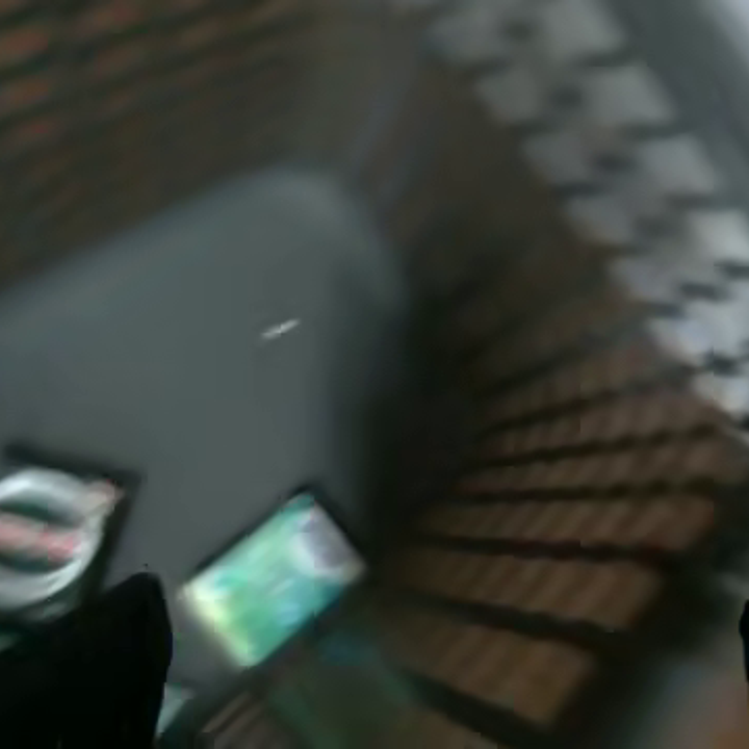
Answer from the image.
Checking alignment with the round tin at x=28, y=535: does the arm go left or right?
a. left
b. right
a.
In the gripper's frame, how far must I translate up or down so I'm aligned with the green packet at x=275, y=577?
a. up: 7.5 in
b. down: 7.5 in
b.
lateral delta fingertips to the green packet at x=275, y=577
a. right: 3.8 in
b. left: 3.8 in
b.
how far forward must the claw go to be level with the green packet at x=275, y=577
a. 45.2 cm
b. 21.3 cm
b.
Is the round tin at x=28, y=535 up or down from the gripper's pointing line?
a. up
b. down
b.
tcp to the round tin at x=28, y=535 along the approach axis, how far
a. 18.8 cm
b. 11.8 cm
a.
